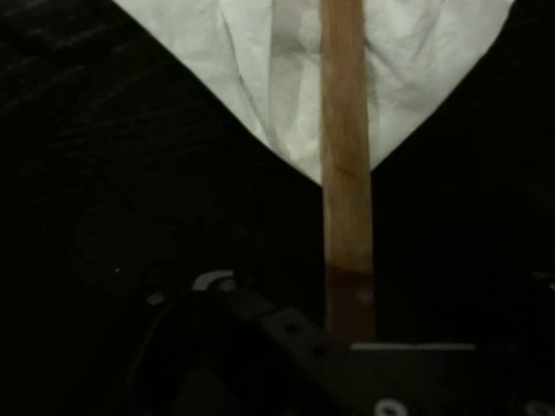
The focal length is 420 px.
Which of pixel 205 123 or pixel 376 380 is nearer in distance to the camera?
pixel 376 380

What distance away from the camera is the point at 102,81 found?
155 millimetres

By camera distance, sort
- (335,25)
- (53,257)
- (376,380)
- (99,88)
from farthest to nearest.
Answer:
(53,257), (99,88), (335,25), (376,380)

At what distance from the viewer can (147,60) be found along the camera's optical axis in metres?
0.15

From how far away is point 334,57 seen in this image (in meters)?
0.14

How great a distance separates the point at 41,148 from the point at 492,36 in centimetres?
16.7

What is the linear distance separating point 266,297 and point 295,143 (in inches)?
2.34

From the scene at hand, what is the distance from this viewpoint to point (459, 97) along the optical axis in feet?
0.51

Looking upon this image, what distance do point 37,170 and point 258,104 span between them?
93 millimetres

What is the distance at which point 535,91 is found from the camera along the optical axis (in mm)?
156

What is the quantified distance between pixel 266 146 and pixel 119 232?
0.245ft

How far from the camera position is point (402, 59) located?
14.3 cm

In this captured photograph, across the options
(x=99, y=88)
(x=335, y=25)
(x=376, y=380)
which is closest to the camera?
(x=376, y=380)

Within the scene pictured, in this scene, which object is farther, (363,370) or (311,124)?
(311,124)

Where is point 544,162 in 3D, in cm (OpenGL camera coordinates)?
(10.5, 1.8, -16.6)

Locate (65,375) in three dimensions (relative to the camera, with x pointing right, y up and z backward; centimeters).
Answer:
(-10.5, -8.3, -21.0)

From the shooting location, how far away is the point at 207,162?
0.17 m

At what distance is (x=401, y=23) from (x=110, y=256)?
0.478ft

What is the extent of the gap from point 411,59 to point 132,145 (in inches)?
4.19

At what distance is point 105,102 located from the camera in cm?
15.8

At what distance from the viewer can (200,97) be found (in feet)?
0.51

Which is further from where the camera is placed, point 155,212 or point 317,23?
point 155,212

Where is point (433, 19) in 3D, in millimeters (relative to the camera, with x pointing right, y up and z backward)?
(51, 62, -140)
